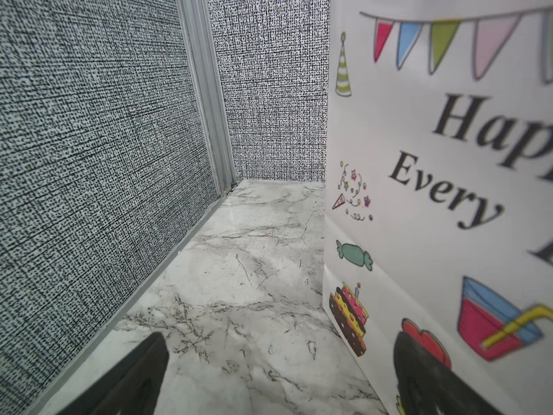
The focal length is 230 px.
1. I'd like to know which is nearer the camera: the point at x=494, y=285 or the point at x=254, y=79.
the point at x=494, y=285
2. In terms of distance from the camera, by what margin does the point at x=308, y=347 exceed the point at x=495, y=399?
0.111 metres
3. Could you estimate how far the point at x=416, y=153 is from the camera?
0.096 metres
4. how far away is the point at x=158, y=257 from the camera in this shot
0.364 metres
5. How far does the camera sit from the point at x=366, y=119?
0.117 metres
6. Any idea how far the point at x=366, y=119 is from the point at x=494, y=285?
0.081 metres
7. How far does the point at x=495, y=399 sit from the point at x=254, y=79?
0.479 metres
